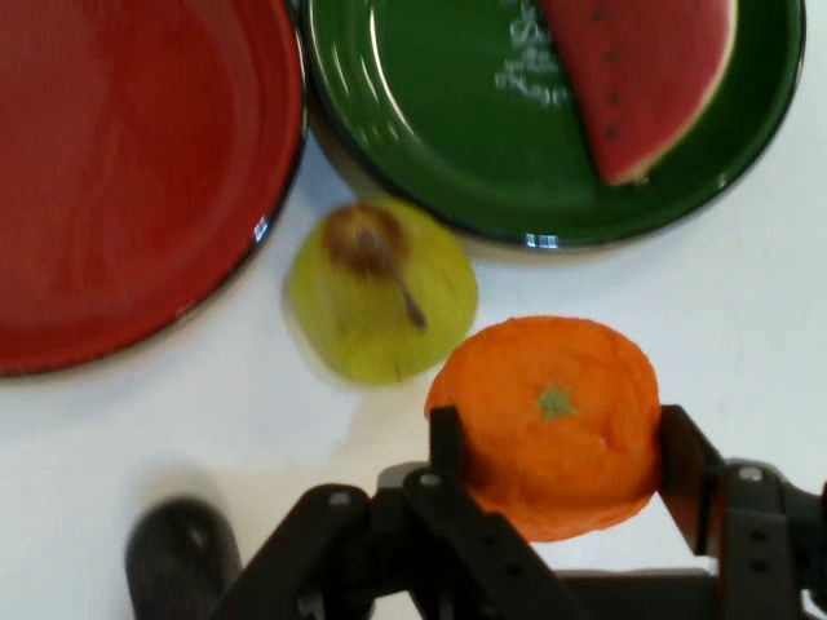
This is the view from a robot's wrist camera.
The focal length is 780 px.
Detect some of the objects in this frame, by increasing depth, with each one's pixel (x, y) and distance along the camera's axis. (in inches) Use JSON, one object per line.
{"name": "green pear", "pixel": [381, 291], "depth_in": 10.8}
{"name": "watermelon slice", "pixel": [641, 72], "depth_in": 13.5}
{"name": "red plate", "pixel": [147, 147], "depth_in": 14.1}
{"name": "green plate", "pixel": [465, 110], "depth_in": 14.5}

